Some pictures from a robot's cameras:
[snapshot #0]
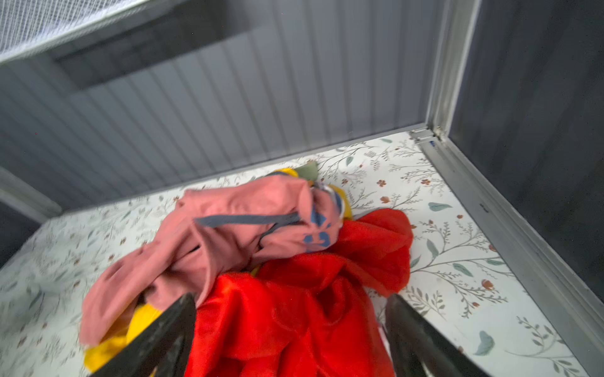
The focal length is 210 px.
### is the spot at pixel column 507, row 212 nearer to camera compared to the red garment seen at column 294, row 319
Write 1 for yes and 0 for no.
0

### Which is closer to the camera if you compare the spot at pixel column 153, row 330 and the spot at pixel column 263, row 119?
The spot at pixel column 153, row 330.

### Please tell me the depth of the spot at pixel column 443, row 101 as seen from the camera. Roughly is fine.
Around 0.47 m.

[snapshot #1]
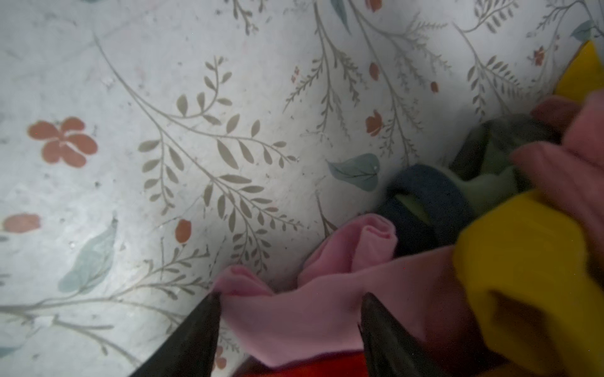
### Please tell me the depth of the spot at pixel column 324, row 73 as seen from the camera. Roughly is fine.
Around 0.10 m.

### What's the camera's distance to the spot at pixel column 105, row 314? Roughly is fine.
Around 0.08 m.

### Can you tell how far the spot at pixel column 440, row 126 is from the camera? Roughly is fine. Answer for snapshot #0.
Around 0.50 m.

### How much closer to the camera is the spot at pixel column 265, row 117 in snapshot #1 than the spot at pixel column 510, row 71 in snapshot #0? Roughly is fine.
0.22 m.

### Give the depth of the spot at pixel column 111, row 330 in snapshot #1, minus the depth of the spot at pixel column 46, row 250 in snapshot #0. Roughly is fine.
-0.48 m.

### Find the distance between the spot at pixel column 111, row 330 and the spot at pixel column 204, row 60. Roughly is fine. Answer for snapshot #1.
Around 0.11 m.

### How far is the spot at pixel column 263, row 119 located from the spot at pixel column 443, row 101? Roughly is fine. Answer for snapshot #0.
Around 0.41 m.

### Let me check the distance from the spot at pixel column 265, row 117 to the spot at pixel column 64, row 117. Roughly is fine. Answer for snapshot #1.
Around 0.07 m.

